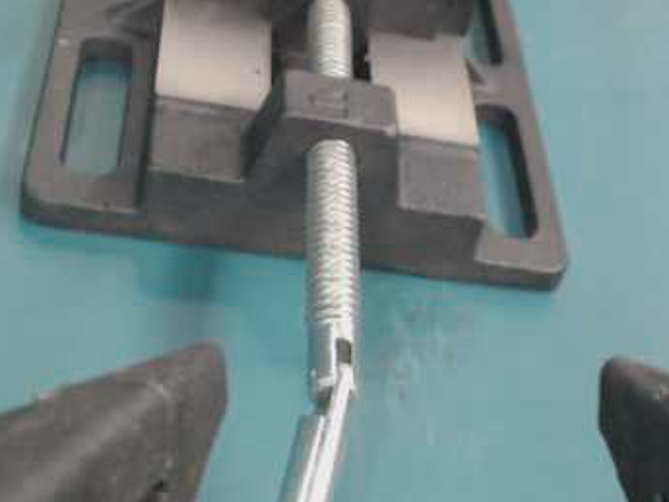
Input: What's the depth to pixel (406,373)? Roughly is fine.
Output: 36 cm
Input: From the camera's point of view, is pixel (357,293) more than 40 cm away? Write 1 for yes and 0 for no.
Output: 0
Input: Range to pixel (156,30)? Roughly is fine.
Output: 43 cm
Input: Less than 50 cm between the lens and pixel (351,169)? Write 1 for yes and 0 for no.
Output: 1
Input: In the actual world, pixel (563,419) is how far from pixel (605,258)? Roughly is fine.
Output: 8 cm
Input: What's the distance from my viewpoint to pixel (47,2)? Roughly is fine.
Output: 46 cm
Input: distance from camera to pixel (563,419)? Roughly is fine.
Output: 37 cm
